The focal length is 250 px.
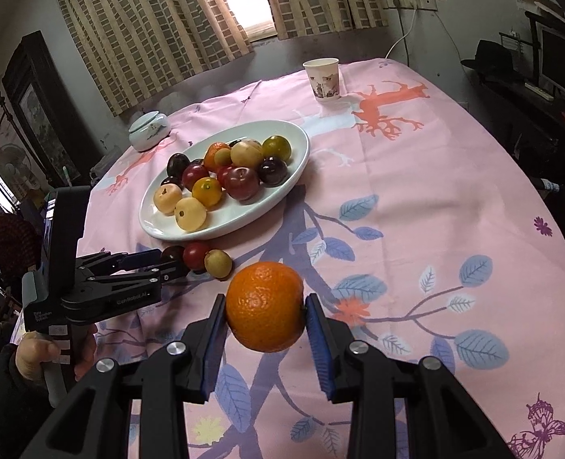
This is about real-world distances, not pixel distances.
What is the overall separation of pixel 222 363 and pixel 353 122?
362 millimetres

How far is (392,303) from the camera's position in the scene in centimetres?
16.5

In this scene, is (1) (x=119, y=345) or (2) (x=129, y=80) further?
(2) (x=129, y=80)

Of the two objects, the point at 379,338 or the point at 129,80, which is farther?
the point at 129,80

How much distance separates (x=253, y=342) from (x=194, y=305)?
0.442ft

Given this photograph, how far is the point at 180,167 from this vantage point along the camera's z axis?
36.1 cm

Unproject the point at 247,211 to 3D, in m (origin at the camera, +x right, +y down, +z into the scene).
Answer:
(-0.033, -0.017, 0.235)

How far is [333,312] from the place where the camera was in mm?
178

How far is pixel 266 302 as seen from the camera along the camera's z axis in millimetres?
108

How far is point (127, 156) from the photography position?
25.83 inches

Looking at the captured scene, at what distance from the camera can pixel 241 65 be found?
103.3 cm

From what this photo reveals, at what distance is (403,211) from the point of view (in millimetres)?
216

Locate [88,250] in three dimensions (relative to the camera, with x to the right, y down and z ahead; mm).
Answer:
(-359, 37, 361)

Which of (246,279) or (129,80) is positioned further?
(129,80)

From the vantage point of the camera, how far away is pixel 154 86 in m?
1.078

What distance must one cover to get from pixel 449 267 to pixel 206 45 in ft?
4.027

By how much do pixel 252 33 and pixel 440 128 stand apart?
41.74 inches

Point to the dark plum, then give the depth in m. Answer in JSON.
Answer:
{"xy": [173, 253], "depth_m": 0.252}
